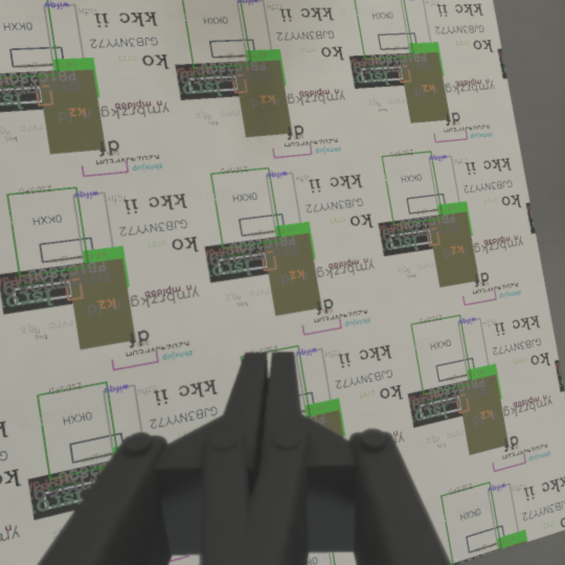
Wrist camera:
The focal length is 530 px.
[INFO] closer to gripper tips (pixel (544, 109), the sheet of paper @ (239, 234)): The sheet of paper
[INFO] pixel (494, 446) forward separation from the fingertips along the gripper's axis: 2.0 inches
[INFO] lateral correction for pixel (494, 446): Right
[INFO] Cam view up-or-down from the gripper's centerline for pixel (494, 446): Down
